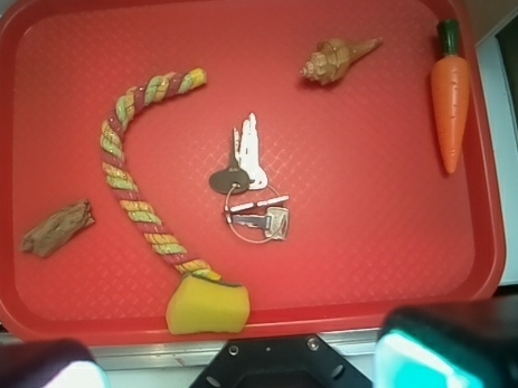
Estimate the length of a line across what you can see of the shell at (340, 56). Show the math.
Actual span: about 2.8 cm
Edges: (327, 40), (350, 68)
Span in the image = sqrt((350 - 327)^2 + (68 - 40)^2) = 36 px
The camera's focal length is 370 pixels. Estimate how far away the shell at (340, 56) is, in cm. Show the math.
Distance from the camera = focal length * actual span / span in the image = 370 * 2.8 / 36 = 28.8 cm
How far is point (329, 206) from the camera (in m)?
0.295
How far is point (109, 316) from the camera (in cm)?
28.7
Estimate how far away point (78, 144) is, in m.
0.299
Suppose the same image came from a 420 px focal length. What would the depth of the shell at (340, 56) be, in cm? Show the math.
Distance from the camera = focal length * actual span / span in the image = 420 * 2.8 / 36 = 32.7 cm
